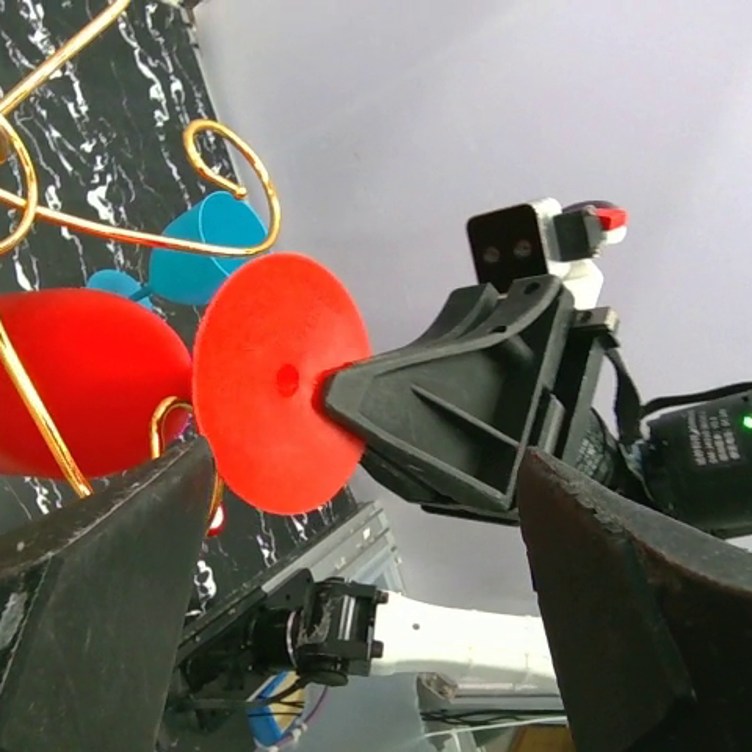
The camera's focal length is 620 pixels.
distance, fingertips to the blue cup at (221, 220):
431 mm.
